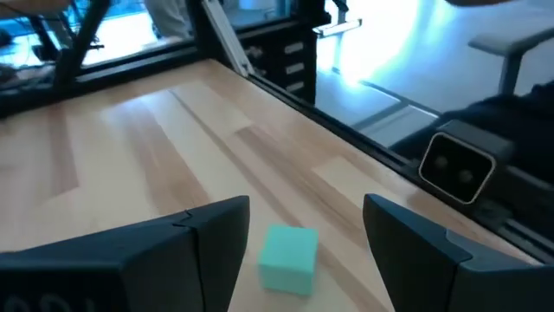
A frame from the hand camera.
<question>Before I pick it up, is the block seen at <287, 255> wider than 70 millimeters? Yes or no?</question>
<answer>no</answer>
<question>How much distance separates the camera from the block seen at <287, 255>?</question>
<answer>roughly 148 millimeters</answer>
